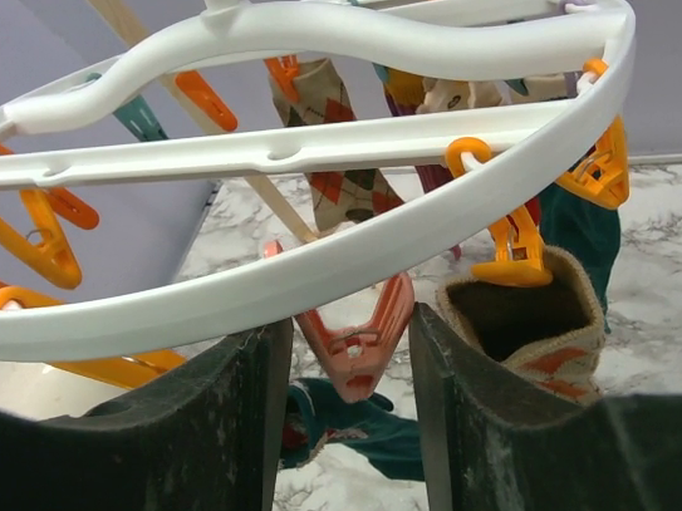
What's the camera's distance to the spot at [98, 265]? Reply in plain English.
The z-distance from the camera to the spot at [98, 265] is 83.1cm.

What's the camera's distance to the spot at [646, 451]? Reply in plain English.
The z-distance from the camera to the spot at [646, 451] is 3.0cm.

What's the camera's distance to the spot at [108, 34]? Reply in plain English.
The z-distance from the camera to the spot at [108, 34] is 73.5cm.

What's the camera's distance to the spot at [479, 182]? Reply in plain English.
The z-distance from the camera to the spot at [479, 182] is 12.1cm.

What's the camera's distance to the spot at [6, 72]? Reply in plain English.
The z-distance from the camera to the spot at [6, 72] is 70.8cm.

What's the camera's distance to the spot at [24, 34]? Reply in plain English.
The z-distance from the camera to the spot at [24, 34] is 72.6cm.

